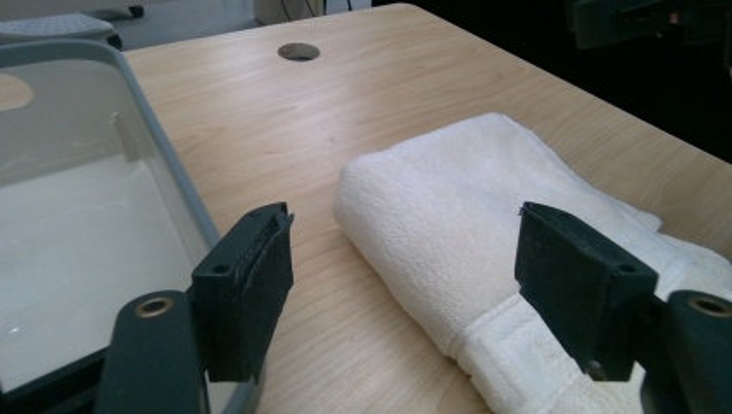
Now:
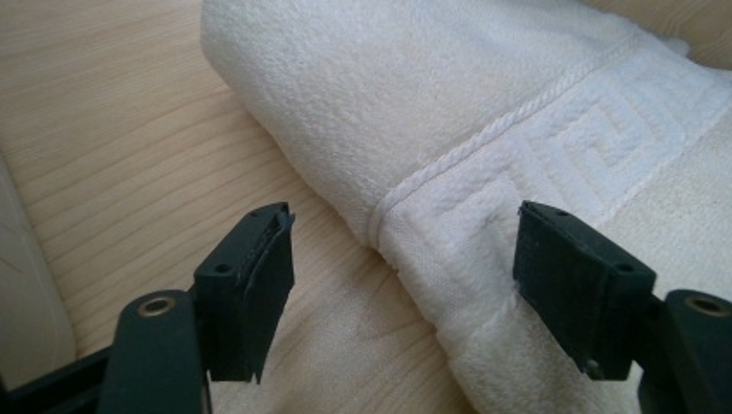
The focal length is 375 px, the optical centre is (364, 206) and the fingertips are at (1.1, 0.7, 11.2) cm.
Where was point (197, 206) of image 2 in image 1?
[324, 317]
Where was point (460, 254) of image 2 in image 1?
[514, 368]
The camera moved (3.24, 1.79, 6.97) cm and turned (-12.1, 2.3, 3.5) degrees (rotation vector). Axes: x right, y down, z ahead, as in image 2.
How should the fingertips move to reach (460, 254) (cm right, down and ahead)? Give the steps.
Same point in image 1: (514, 368)
Lens distortion: small
Corrected for the turn = (514, 368) rotated by (12.1, -2.3, -3.5) degrees = (495, 271)
Disparity in x = 495 - 460 = 35 px
Pixels from centre = 495 - 364 = 131 px
Depth = (focal length * move right - pixels from centre * move ahead) / disparity = (375 * 3.24 - 131 * 6.97) / 35 = (1215 - 913.07) / 35 = 301.93 / 35 = 8.6 cm
Right of the camera = (x - centre x) * depth / focal length = (460 - 364) * 8.6 / 375 = 2.2 cm
Down from the camera = (y - centre y) * depth / focal length = (254 - 206) * 8.6 / 375 = 1.1 cm
Offset = (right, down, depth) - fingertips = (2.2, 1.1, 8.6) - (1.1, 0.7, 11.2) = (1.1, 0.4, -2.6) cm
Between the fingers? yes
